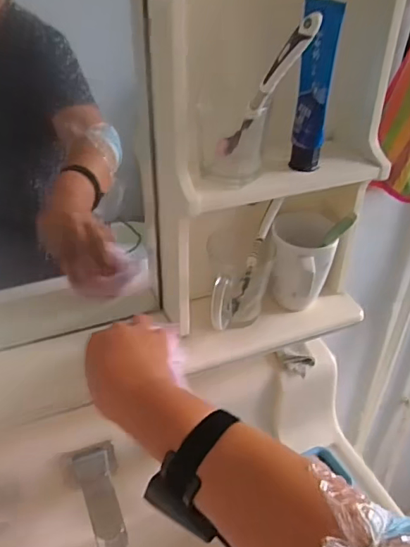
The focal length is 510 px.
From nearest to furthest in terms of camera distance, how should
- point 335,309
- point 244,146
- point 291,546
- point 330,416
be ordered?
point 291,546
point 244,146
point 335,309
point 330,416

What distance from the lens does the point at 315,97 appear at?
498mm

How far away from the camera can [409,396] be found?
1062 millimetres

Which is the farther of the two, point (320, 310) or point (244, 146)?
point (320, 310)

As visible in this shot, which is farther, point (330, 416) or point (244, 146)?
point (330, 416)

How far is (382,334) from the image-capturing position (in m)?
0.896

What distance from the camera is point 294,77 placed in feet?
1.693

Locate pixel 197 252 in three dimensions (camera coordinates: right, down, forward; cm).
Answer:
(-0.9, -2.5, 60.1)

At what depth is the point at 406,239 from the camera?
0.808m

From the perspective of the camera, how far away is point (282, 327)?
2.092 ft

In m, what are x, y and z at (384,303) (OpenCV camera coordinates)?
(0.312, 0.051, 0.868)

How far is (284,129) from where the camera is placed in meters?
0.540

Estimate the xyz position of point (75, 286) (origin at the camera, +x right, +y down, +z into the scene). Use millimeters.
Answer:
(-167, 16, 659)

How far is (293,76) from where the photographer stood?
1.699 feet

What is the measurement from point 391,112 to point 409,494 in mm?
1436

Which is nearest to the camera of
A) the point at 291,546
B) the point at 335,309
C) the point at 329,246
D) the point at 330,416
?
the point at 291,546

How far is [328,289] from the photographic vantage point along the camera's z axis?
0.679 meters

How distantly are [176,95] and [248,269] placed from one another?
23.3 cm

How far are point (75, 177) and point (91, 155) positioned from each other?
95 mm

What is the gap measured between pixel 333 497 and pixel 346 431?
0.745 metres

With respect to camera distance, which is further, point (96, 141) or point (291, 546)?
point (96, 141)

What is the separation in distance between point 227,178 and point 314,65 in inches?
5.38

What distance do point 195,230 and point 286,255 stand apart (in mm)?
112
